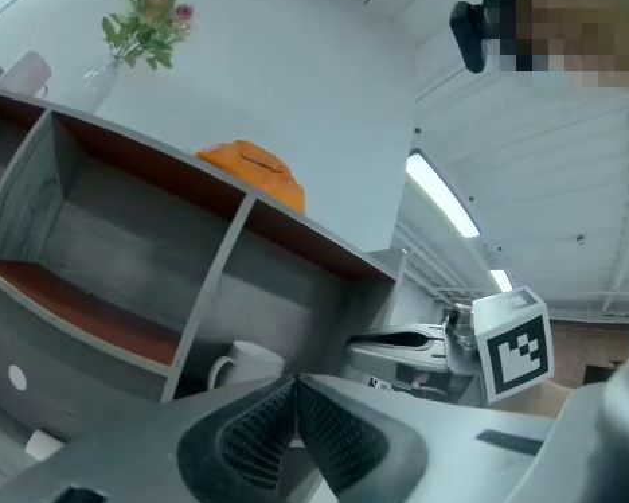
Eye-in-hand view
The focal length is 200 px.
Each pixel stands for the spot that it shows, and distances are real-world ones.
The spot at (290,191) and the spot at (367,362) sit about 23 centimetres from each other.
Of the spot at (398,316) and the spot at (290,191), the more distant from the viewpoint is the spot at (398,316).
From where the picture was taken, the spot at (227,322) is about 31 centimetres away.
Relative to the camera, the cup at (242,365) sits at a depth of 23 centimetres.
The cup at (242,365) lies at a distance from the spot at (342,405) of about 21 centimetres.
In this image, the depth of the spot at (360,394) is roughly 7 centimetres.
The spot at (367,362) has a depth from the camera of 18 centimetres.
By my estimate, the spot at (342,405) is 7 centimetres from the camera.
